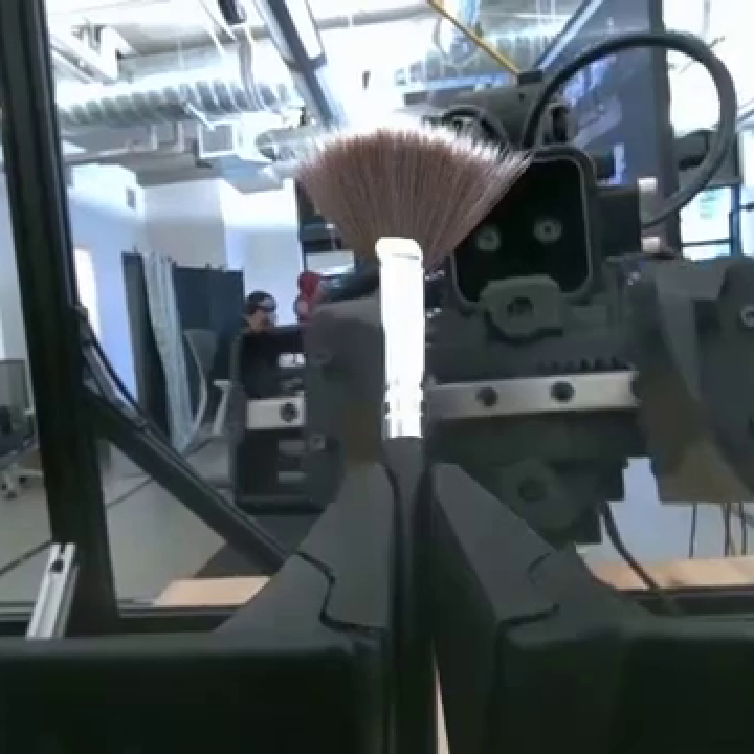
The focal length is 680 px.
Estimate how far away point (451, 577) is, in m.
0.08
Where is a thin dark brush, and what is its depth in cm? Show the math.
Position in the image: (413, 181)
Edges: (297, 176), (492, 207)
Size in pixels = sqrt((492 - 297)^2 + (207 - 176)^2) = 197 px
Physical size ≈ 3.6 cm
Depth = focal length * physical size / size in pixels = 680 * 3.6 / 197 = 12.4 cm
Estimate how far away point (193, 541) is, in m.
3.30
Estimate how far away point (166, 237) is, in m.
5.15
